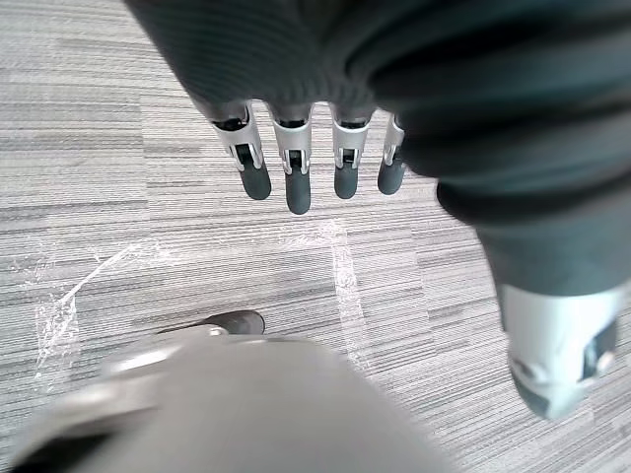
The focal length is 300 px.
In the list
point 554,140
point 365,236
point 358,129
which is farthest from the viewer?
point 365,236

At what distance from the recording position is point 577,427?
2.531 ft

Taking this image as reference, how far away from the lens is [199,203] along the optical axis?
1.710 feet

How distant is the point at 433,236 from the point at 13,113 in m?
0.79

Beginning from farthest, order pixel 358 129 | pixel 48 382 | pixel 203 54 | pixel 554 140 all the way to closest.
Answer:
pixel 48 382 → pixel 358 129 → pixel 203 54 → pixel 554 140

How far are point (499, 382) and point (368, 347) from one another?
1.182 feet

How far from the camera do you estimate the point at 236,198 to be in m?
0.54

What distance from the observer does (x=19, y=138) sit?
1.478 ft

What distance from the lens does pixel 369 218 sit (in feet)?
2.07

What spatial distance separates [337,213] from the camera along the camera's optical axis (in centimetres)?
60.7

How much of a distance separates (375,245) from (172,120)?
44.9 cm

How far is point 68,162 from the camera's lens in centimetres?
46.8

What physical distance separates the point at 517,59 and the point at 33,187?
2.059 feet

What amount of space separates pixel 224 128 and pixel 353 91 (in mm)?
64

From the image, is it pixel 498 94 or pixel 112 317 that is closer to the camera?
pixel 498 94

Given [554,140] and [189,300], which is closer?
[554,140]

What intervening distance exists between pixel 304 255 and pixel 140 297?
0.918 ft

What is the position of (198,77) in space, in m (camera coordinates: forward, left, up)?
(0.074, 0.031, 0.042)

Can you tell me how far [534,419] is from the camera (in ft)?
2.35

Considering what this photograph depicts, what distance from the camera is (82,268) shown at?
0.46 meters

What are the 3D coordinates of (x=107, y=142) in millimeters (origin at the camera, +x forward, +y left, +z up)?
(489, 355, 171)

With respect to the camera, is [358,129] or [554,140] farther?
[358,129]

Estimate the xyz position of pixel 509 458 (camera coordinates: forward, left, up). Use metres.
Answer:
(0.675, -0.426, -0.487)
